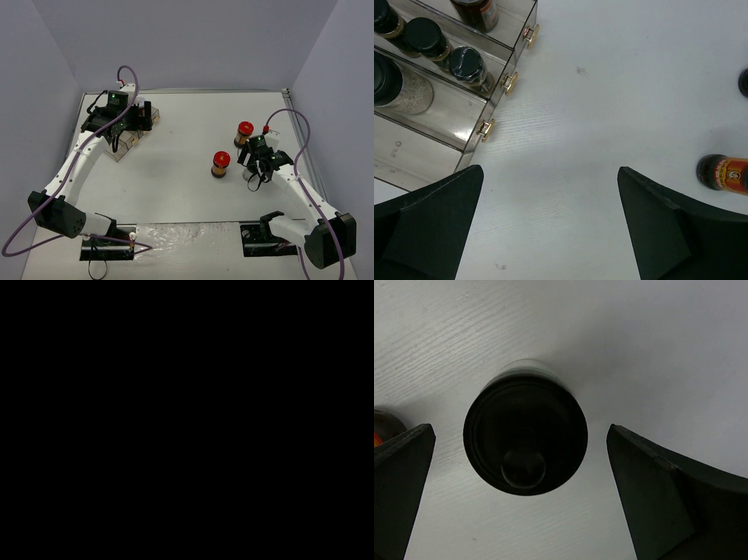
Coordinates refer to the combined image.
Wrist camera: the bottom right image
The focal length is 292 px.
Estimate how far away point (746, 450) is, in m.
0.247
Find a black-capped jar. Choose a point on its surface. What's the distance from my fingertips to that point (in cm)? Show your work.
Where the fingertips would meet: pixel (519, 431), depth: about 14.9 cm
Black-capped jar: pixel (525, 435), depth: about 12.3 cm
Ahead = object depth - fingertip depth = 12.3 - 14.9 = -2.6 cm
Right of the fingertips: about 0.3 cm
Down from the fingertips: about -0.2 cm
Straight-line distance = sqrt(ahead^2 + right^2 + down^2) = sqrt((-2.6)^2 + 0.3^2 + (-0.2)^2) = 2.6 cm
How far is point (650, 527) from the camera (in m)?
0.099
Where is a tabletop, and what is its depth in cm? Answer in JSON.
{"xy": [639, 302], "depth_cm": 23.0}
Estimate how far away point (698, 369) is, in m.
0.237
